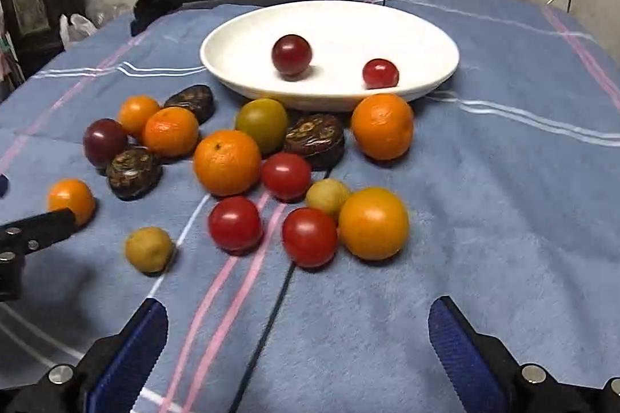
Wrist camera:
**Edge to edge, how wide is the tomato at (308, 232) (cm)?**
Just about 2.8 cm.

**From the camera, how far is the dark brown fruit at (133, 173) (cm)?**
22.8 cm from the camera.

